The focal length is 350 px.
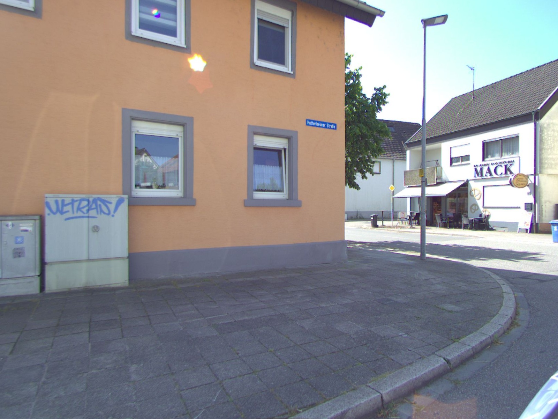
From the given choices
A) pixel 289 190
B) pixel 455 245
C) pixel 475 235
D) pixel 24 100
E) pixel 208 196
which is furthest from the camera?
pixel 475 235

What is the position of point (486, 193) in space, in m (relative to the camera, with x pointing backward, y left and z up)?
(-21.68, -13.13, 1.00)

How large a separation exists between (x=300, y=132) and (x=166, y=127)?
2.95m

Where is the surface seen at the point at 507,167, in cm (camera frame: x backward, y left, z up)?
(-2013, -1347, 241)

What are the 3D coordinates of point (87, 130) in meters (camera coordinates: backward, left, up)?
(-5.87, 3.23, 1.27)

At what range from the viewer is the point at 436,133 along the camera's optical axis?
1001 inches

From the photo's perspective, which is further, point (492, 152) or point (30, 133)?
point (492, 152)

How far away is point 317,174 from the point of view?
321 inches

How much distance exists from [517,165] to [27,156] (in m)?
22.5

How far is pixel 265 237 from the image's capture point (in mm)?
7508

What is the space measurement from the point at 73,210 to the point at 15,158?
1181mm

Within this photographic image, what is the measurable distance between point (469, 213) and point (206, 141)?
2153 cm

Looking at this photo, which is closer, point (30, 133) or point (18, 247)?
point (18, 247)

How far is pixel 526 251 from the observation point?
1140 cm

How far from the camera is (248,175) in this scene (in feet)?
23.9

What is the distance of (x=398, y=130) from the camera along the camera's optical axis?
44.8 m

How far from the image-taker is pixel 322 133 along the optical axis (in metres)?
8.25

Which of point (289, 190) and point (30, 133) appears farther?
point (289, 190)

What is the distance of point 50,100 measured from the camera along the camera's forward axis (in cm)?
559

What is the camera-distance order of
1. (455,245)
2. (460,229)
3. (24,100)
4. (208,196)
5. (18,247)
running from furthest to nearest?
(460,229)
(455,245)
(208,196)
(24,100)
(18,247)

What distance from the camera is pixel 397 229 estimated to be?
75.9 ft

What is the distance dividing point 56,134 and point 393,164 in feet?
127

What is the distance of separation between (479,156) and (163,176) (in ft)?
71.0
